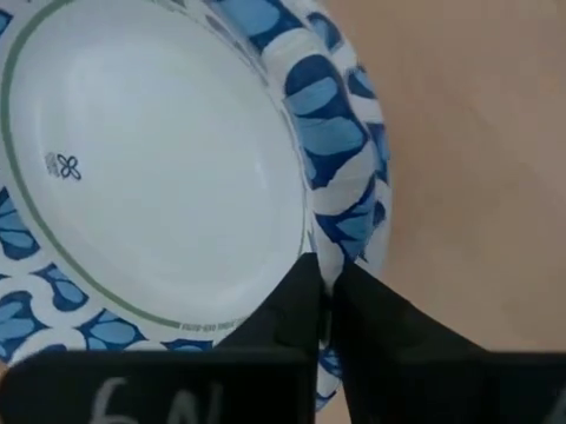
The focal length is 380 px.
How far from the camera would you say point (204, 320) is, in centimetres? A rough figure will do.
16 centimetres.

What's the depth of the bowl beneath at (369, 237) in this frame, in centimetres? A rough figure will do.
10 centimetres.

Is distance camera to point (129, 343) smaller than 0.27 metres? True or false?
True.

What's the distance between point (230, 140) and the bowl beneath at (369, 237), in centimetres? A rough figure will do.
8 centimetres.

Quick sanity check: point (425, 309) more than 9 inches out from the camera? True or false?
False.

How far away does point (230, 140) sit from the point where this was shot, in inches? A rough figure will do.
6 inches.

